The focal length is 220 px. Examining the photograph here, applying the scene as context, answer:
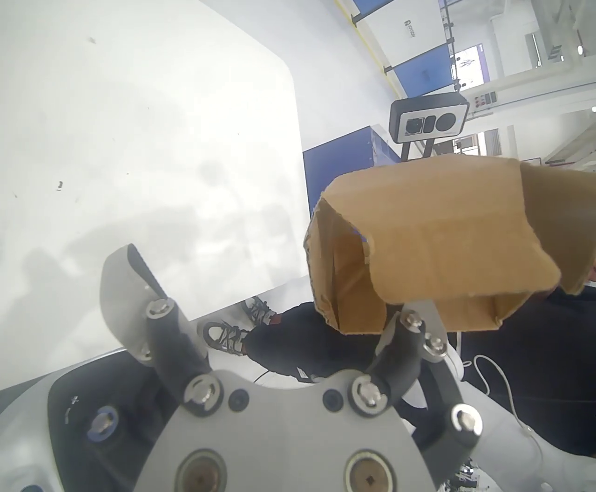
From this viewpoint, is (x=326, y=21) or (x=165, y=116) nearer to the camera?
(x=165, y=116)

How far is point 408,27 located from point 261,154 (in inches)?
169.82

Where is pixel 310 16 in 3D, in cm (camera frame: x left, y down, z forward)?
(-21.6, -234.2, 212.9)

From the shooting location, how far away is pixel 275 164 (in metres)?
0.548

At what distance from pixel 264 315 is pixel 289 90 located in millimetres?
1081

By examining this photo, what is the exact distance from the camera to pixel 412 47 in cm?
334.4

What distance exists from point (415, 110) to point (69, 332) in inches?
17.44

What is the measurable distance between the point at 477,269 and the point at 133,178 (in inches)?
15.05

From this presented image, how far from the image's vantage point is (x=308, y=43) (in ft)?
6.751

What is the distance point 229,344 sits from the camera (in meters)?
1.116

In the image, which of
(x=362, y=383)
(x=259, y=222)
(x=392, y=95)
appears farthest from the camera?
(x=392, y=95)

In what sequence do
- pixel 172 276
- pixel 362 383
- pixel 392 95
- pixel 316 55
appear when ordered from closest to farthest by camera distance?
pixel 362 383 → pixel 172 276 → pixel 316 55 → pixel 392 95

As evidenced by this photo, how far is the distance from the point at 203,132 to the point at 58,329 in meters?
0.360

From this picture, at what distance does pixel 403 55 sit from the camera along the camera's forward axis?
3498 mm

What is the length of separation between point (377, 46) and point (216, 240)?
4588 millimetres

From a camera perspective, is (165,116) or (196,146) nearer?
(165,116)

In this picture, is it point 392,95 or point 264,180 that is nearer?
point 264,180

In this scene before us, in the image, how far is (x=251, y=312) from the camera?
127.8 cm

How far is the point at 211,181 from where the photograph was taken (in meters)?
0.405

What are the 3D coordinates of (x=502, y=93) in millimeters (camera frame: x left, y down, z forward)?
(-4244, -3029, 3998)

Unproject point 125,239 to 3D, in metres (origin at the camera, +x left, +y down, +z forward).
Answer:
(0.222, -0.009, 0.296)

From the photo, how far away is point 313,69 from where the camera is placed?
2.098 m

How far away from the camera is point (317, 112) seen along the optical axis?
6.850ft
